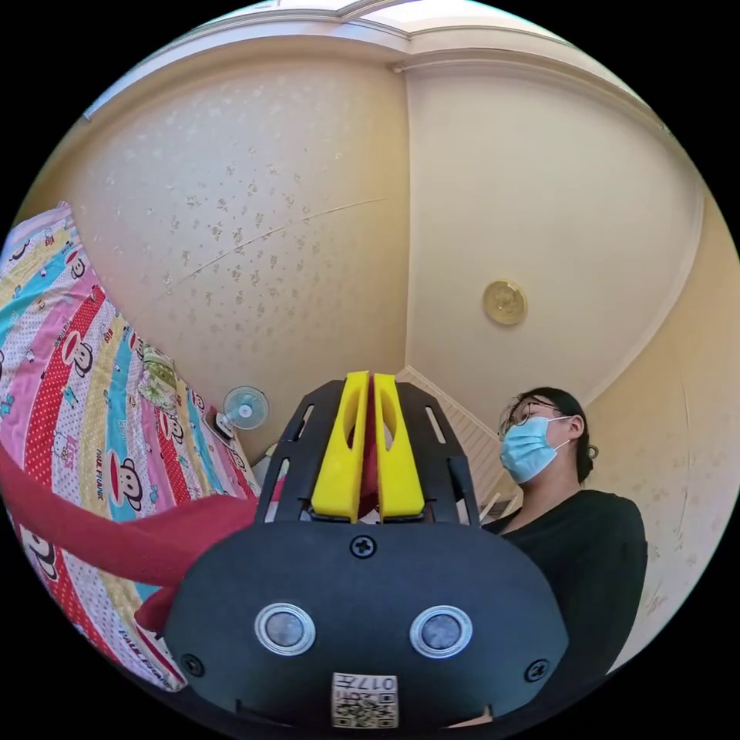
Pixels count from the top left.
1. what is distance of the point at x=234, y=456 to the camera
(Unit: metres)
1.44 m
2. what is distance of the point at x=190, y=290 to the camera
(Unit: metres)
1.04 m
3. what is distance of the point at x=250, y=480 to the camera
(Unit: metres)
1.42 m
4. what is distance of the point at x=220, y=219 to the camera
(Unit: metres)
0.91 m
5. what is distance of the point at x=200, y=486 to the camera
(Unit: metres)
0.85 m
